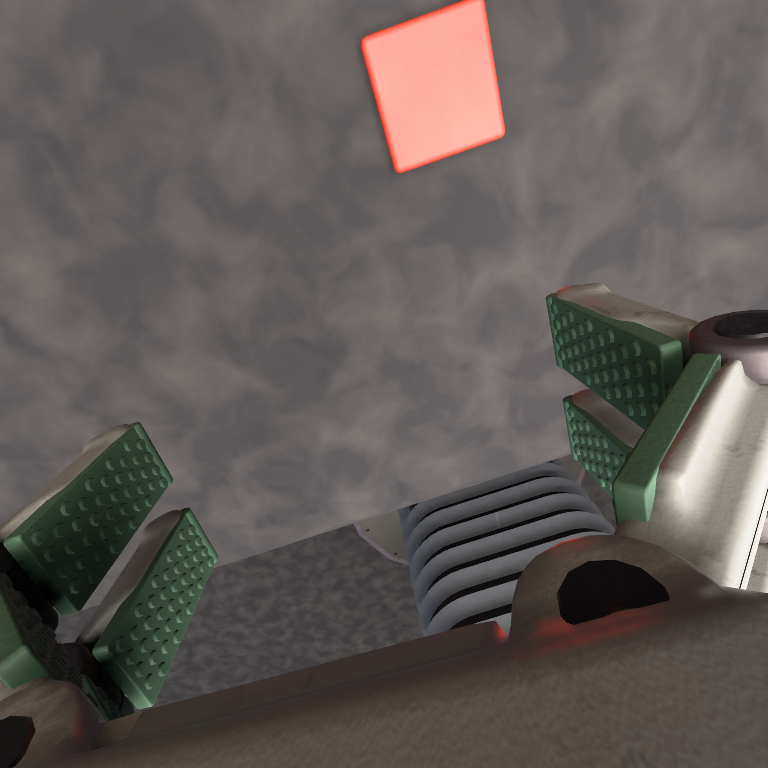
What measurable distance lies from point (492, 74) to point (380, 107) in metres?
0.065

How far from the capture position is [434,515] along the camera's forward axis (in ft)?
2.296

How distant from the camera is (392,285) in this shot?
0.307 m

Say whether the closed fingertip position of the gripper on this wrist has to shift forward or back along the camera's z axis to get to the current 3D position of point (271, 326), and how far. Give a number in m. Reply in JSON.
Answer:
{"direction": "forward", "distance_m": 0.182}

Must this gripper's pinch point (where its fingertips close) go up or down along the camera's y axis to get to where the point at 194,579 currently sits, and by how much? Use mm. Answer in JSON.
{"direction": "down", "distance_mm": 39}

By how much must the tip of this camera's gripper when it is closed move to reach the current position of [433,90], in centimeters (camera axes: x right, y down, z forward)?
(3.3, -18.1, 12.4)

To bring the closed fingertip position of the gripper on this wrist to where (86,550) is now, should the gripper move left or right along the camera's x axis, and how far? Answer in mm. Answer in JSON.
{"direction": "left", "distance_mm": 57}

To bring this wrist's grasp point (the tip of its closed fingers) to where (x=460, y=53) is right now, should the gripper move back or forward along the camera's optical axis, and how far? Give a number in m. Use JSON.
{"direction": "forward", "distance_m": 0.118}

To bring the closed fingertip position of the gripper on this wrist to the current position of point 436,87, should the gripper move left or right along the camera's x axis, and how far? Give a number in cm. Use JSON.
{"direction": "right", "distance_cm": 3.5}

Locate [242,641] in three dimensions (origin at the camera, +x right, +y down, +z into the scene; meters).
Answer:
(-0.507, 0.922, 1.606)

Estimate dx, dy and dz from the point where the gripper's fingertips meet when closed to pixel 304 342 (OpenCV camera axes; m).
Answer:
(-0.051, -0.045, 0.190)

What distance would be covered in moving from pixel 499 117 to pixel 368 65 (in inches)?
3.15

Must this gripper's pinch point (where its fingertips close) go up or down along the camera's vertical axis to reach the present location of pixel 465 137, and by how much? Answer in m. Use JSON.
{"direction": "up", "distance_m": 0.161}

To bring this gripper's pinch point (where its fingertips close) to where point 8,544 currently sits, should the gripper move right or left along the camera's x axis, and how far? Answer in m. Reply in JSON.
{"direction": "left", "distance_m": 0.062}

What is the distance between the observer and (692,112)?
0.915ft

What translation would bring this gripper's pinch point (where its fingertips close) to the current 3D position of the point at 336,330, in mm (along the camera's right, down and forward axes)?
(-28, -53, 188)

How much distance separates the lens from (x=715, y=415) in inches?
2.15

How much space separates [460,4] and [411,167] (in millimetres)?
81

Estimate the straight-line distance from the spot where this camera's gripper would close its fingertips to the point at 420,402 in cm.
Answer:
22.4

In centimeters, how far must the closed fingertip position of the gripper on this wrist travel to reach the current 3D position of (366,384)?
21.0
